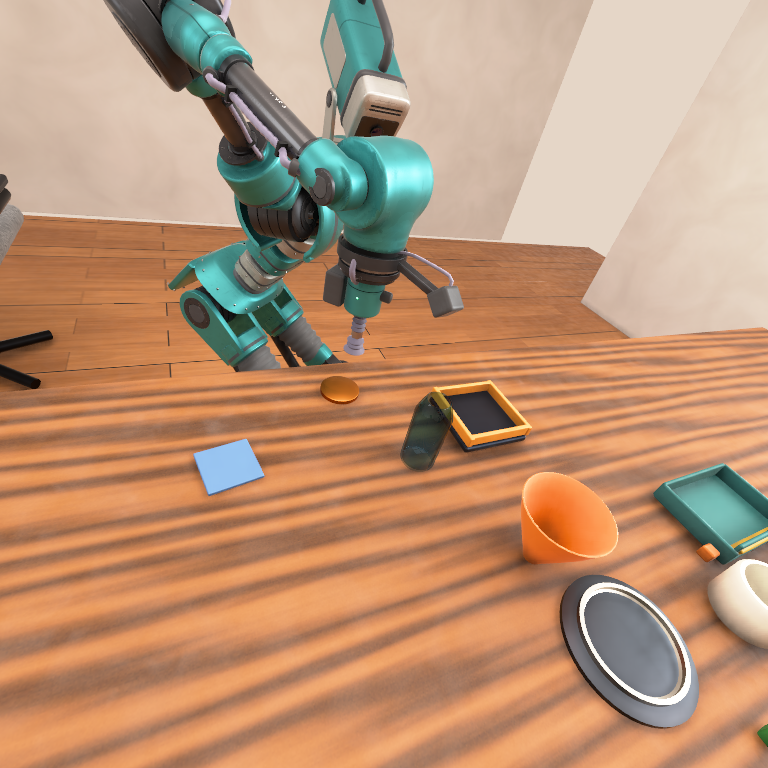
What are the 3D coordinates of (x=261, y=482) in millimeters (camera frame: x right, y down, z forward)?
(-158, 127, 525)

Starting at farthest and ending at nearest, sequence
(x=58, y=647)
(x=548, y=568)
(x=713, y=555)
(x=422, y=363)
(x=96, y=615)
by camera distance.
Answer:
(x=422, y=363)
(x=713, y=555)
(x=548, y=568)
(x=96, y=615)
(x=58, y=647)

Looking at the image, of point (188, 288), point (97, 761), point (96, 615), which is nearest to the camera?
point (97, 761)

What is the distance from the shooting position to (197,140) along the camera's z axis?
2669 mm

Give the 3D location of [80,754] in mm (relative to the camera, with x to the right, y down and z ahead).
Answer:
(-230, 281, 310)

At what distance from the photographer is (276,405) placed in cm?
63.7

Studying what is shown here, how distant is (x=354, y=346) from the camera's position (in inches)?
18.35

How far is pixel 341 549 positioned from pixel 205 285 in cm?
74.0

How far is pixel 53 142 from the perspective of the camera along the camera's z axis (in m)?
2.407

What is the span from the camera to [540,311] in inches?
118.49

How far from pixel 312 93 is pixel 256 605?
321.3cm

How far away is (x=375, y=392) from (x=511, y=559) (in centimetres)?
33.5

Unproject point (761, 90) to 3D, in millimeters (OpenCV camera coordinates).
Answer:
(2019, -1570, 2181)

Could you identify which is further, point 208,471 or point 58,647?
point 208,471

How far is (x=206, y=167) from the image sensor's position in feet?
9.135

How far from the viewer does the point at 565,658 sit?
43.5 cm

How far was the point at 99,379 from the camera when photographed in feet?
5.312

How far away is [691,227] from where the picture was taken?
2.542 metres

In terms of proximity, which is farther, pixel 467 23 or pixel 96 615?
pixel 467 23

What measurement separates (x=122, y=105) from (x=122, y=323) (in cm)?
149.4

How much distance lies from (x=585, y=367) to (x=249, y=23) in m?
2.846

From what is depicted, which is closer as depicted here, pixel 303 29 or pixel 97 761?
pixel 97 761

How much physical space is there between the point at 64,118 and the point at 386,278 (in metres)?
3.058
